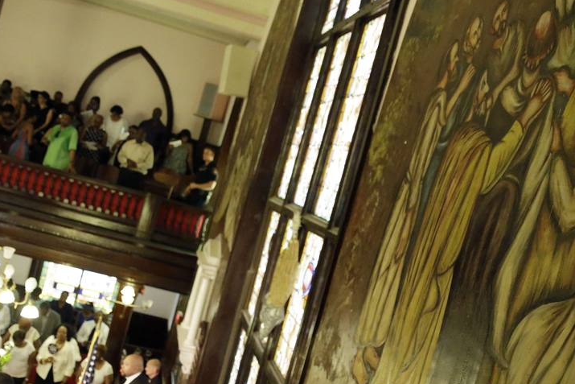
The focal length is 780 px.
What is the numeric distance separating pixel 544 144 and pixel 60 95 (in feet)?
43.4

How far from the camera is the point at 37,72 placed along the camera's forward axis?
1605 cm

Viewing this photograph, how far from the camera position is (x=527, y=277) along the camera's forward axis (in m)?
2.66

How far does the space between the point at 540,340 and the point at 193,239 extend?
10760 mm

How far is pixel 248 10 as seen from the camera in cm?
1349

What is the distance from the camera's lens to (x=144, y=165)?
46.5 feet

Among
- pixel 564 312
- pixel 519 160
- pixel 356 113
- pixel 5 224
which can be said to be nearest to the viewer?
pixel 564 312

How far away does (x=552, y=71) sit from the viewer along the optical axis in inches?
118

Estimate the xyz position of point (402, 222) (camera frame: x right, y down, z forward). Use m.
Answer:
(0.63, 0.17, 4.28)

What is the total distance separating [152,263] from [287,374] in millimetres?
7175

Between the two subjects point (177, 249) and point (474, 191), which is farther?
point (177, 249)

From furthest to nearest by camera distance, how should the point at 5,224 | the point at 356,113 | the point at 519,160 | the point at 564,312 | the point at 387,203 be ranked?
the point at 5,224 → the point at 356,113 → the point at 387,203 → the point at 519,160 → the point at 564,312

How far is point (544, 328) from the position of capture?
8.05 feet

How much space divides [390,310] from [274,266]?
4046mm

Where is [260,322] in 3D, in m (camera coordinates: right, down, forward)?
(-0.27, 1.30, 7.72)

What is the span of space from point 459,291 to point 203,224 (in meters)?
9.98

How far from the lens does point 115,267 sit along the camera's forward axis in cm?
1268

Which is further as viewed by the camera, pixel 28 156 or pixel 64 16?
pixel 64 16

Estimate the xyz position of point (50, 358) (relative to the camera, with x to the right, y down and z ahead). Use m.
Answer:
(-3.12, 2.19, 10.21)

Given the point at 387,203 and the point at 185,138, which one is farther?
the point at 185,138

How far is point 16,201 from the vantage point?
41.3 feet

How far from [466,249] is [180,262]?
9877 mm

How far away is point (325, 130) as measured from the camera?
7570 millimetres
